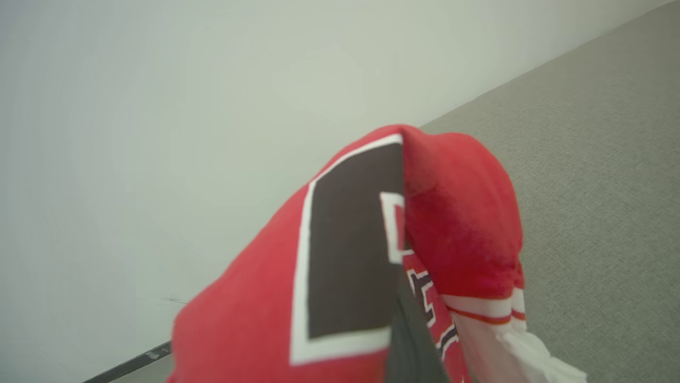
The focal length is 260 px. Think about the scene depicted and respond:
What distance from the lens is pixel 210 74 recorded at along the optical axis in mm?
463

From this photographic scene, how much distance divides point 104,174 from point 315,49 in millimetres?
475

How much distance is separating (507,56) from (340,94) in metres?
0.383

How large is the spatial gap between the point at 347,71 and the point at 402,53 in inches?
4.62

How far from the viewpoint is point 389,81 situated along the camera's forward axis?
543 mm

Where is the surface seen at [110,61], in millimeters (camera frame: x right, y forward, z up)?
(-383, 416, 214)

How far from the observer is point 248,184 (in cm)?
58.7

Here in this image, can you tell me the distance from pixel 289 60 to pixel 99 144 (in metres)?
0.395

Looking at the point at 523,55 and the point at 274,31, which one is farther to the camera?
the point at 523,55

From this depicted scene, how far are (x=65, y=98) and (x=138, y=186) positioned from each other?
18.9 cm

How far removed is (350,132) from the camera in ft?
1.914

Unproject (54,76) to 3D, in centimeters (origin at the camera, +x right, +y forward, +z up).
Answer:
(-47.7, 40.5, 18.8)

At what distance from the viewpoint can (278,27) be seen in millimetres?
449

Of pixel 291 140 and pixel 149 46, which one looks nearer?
pixel 149 46

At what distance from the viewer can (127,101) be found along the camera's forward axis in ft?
1.490

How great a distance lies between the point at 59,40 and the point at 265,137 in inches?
14.06

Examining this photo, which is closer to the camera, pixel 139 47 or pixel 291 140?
pixel 139 47

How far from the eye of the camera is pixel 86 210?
48.9 cm

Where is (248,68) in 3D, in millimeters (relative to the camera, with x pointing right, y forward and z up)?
(-166, 472, 221)

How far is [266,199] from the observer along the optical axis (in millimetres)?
606

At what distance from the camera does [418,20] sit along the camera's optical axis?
0.493m
